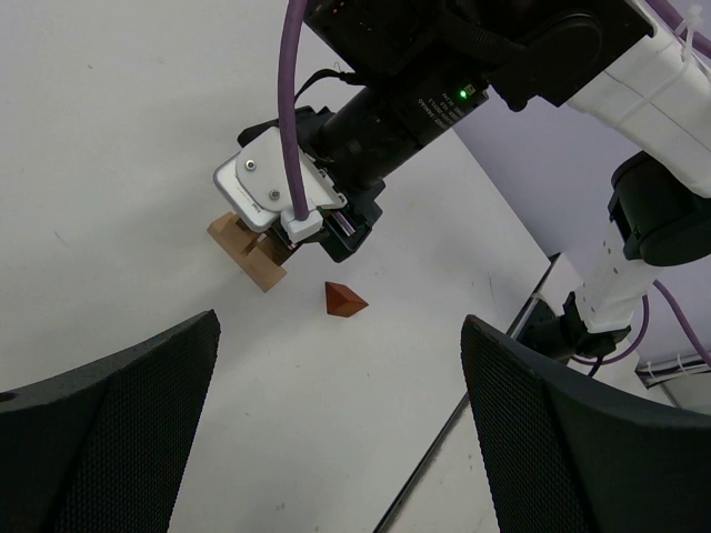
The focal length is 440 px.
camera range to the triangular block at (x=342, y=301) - 480 mm
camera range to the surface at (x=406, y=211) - 665 mm
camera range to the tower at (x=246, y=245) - 434 mm
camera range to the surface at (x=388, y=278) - 579 mm
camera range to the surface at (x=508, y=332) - 693 mm
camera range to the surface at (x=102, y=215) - 394 mm
